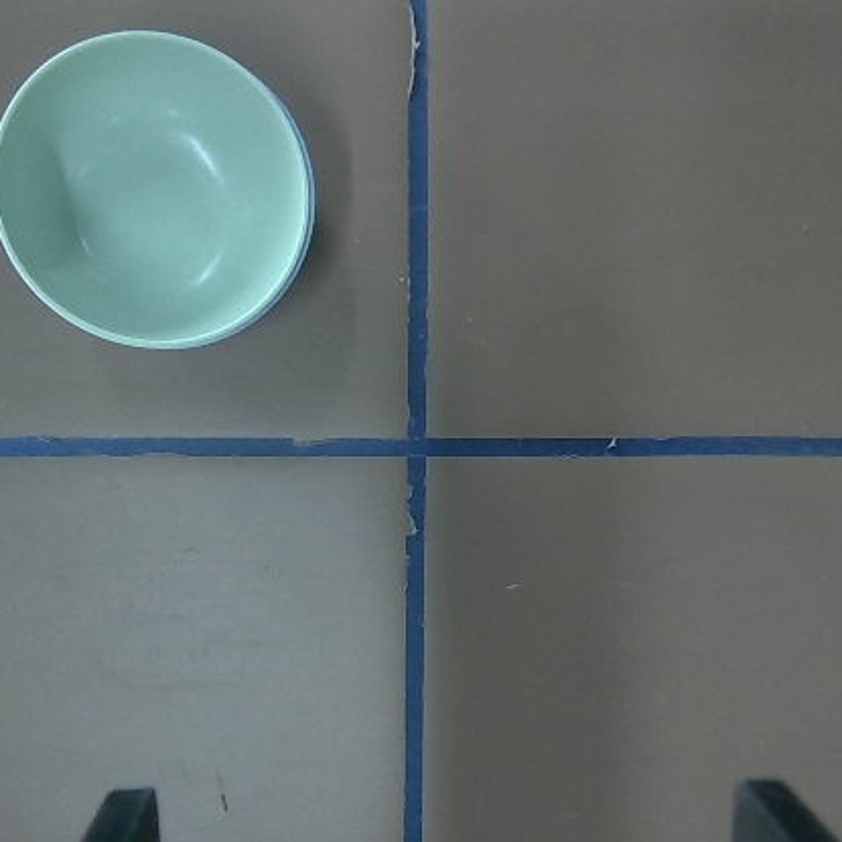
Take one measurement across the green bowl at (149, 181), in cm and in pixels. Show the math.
Real span ≈ 13.6 cm
Edges: (152, 31), (152, 347)
Span in the image = 347 - 31 = 316 px
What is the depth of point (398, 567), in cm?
49.7
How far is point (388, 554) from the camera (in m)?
0.496
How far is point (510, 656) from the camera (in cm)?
50.0
